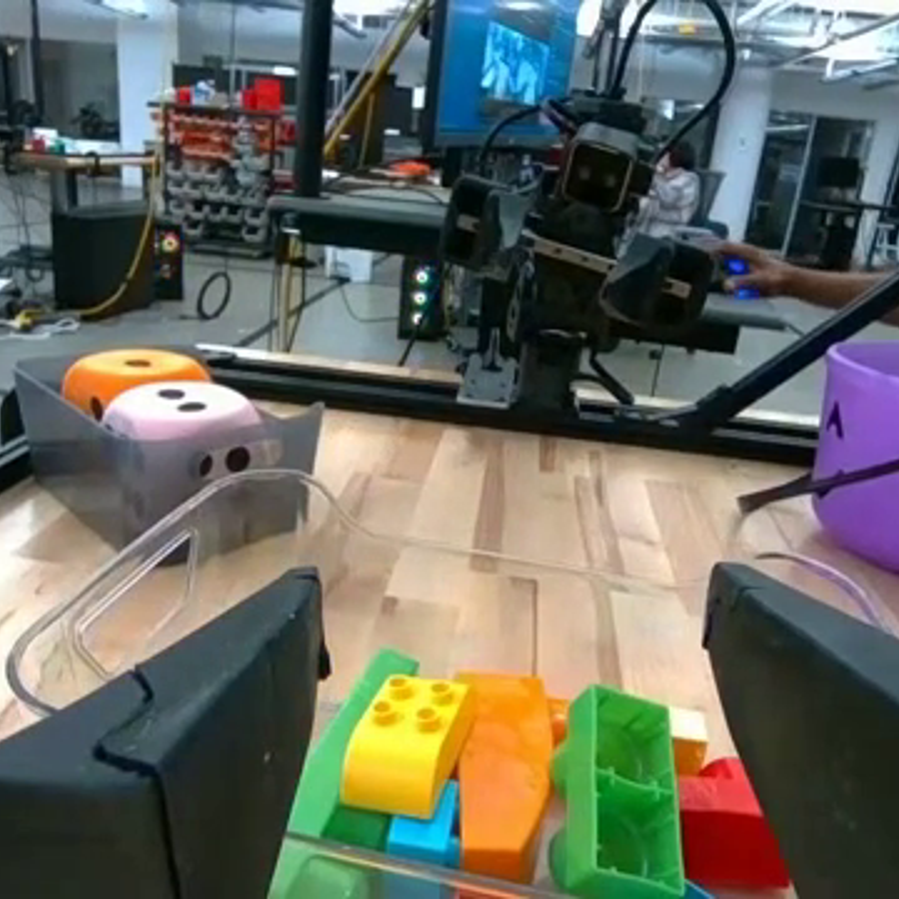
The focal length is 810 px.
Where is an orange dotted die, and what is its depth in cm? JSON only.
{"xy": [108, 373], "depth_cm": 53.2}
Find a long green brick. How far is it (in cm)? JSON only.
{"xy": [320, 820], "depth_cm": 26.2}
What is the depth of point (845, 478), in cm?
55.6
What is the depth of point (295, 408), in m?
0.765
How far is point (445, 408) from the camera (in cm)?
76.1
